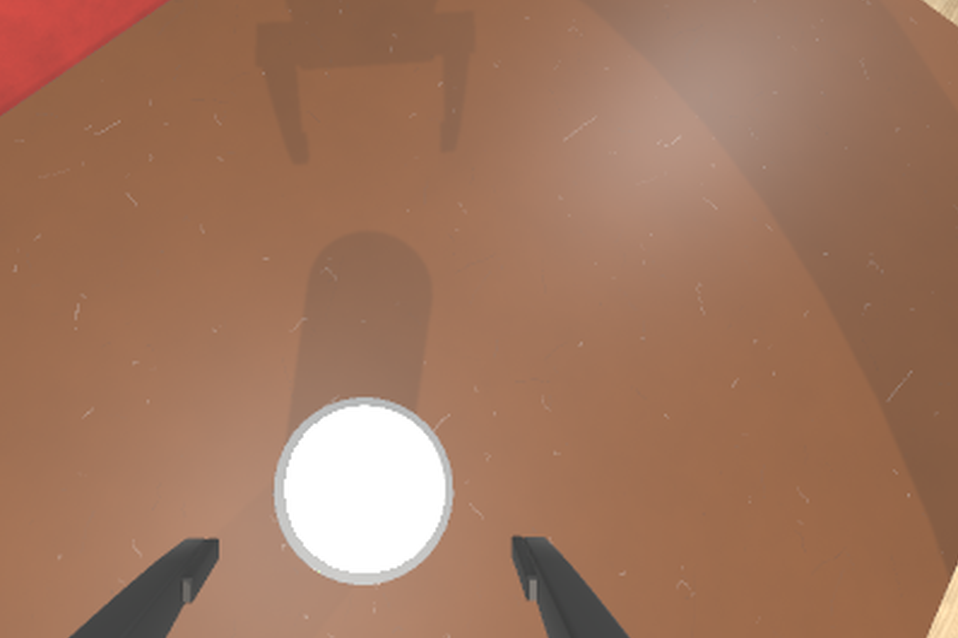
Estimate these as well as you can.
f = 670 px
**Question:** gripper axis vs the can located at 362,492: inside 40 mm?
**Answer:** yes

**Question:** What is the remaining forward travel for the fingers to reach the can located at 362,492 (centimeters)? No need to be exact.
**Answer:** 9

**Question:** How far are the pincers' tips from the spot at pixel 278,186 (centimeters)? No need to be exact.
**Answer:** 29

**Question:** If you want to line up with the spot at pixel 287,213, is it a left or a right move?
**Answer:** left

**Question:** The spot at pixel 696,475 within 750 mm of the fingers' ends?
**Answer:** yes

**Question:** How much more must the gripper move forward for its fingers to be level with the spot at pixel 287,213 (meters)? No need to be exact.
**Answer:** 0.26

